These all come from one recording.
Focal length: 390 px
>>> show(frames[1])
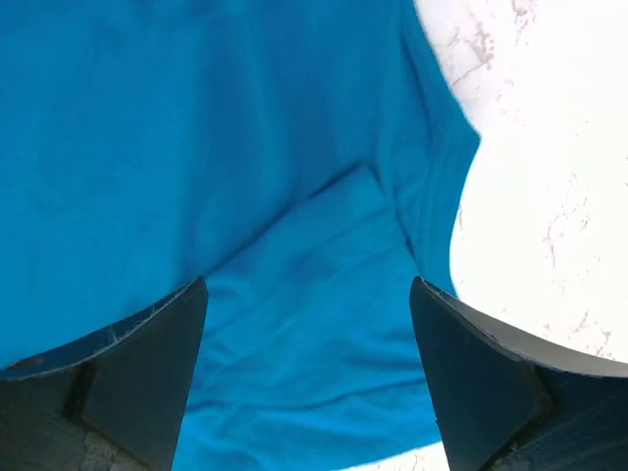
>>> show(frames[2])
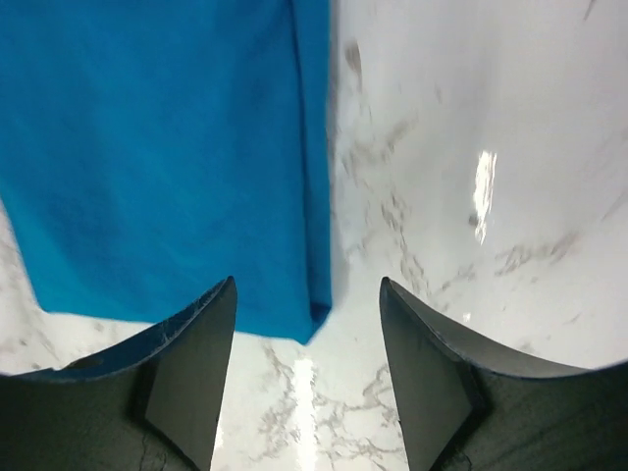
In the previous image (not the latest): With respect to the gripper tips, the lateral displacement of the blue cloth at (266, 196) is 2 centimeters to the left.
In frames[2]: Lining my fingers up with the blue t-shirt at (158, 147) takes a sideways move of 8 centimeters to the left.
